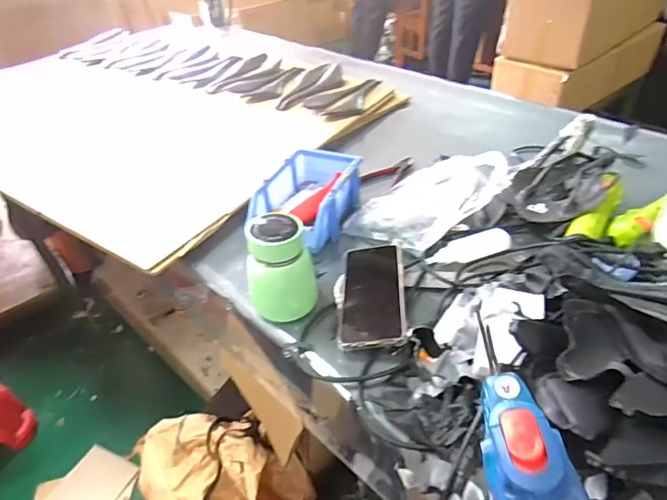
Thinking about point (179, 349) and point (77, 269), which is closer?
point (179, 349)

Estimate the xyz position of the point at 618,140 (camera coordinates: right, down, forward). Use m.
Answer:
(0.534, -0.206, 0.852)

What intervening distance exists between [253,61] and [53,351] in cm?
135.3

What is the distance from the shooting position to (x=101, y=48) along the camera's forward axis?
4.743ft

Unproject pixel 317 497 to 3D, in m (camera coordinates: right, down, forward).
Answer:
(-0.033, 0.535, 0.984)

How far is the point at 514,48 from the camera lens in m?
1.886

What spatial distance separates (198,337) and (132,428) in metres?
0.487

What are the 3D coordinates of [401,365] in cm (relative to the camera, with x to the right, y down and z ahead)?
(7.5, 12.7, 50.0)

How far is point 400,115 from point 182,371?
958mm

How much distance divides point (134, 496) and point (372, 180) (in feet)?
3.514

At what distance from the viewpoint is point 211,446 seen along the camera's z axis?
0.970 m

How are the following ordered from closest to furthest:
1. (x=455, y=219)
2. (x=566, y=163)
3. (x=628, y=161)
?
(x=455, y=219) → (x=566, y=163) → (x=628, y=161)

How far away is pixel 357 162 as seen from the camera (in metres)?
0.704

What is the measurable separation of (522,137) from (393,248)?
46.6 cm

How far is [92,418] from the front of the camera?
150.1 cm

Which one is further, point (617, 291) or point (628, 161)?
point (628, 161)

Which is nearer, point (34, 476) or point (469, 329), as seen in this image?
point (469, 329)

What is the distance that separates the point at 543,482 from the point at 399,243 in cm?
47.4

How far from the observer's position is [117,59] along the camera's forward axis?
53.42 inches

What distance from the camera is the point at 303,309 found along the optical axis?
1.863ft

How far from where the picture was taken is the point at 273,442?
920mm

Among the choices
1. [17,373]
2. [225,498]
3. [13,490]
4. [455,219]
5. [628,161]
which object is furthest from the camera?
[17,373]

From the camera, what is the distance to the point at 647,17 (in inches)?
81.38
